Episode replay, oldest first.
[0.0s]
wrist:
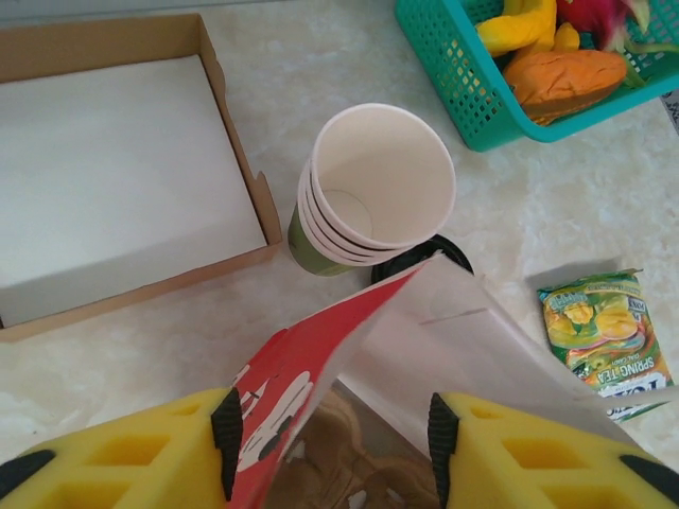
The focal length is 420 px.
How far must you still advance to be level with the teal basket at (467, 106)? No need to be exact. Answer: The teal basket at (467, 106) is 0.37 m ahead.
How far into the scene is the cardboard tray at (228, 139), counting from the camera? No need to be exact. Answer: It's about 0.37 m away.
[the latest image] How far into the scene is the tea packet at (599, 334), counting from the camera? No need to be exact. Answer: It's about 0.41 m away.
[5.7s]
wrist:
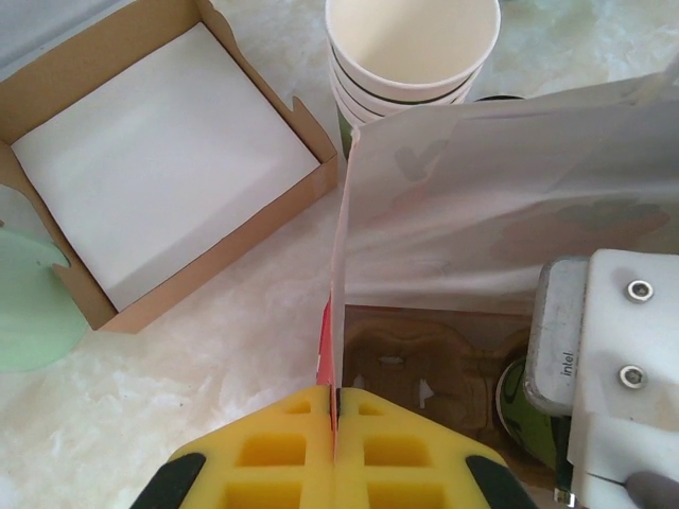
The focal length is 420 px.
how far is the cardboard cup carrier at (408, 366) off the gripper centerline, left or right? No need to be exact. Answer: From here, 0.05 m right.
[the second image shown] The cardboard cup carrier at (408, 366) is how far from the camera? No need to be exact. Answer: 0.30 m from the camera.
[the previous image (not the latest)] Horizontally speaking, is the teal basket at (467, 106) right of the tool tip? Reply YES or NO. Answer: YES
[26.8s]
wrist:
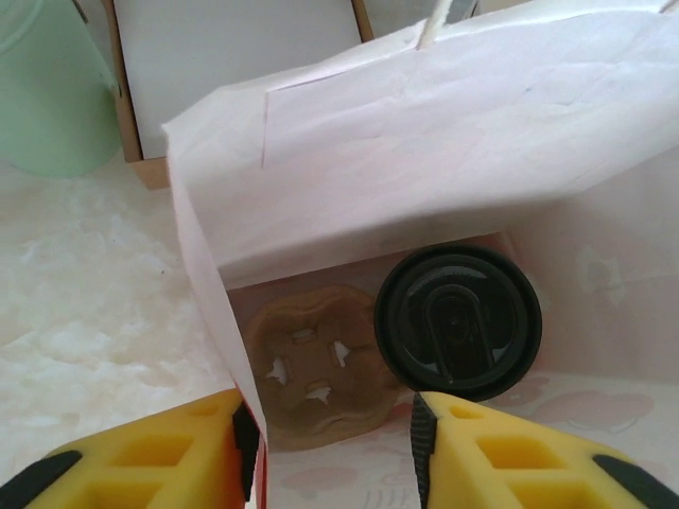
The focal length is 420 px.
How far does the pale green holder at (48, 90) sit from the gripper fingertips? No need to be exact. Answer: I estimate 0.25 m.
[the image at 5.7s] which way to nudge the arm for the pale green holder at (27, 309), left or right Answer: Left, as far as I can tell.
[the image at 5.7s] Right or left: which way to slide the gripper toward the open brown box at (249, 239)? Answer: It's left for the open brown box at (249, 239).
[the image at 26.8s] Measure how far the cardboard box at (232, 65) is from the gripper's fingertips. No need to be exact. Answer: roughly 0.33 m
